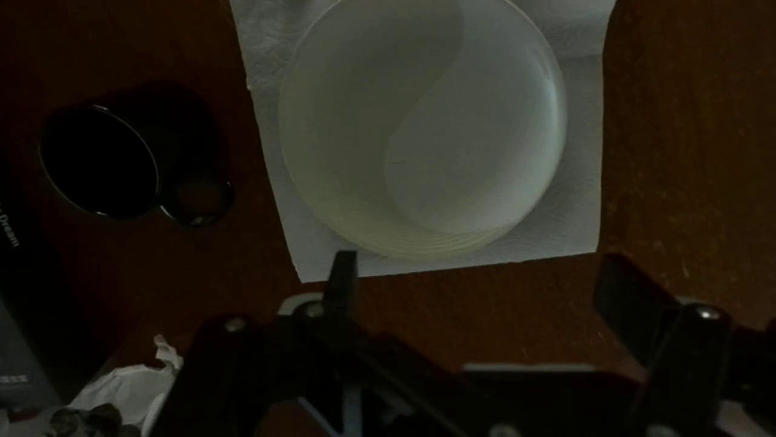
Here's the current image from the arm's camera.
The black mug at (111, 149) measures 8.5 centimeters across.
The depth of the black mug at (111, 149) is 33.9 centimeters.
